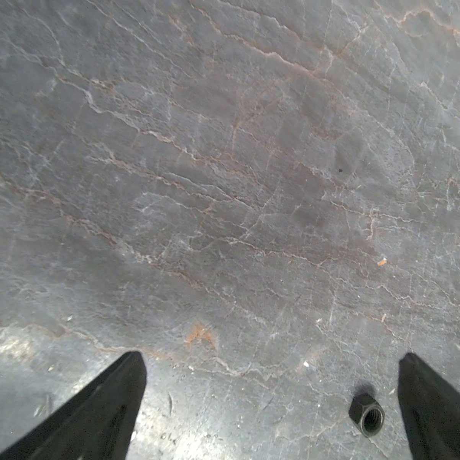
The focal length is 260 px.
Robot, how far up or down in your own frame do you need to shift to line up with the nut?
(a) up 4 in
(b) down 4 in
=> (b) down 4 in
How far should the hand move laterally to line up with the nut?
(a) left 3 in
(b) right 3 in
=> (b) right 3 in
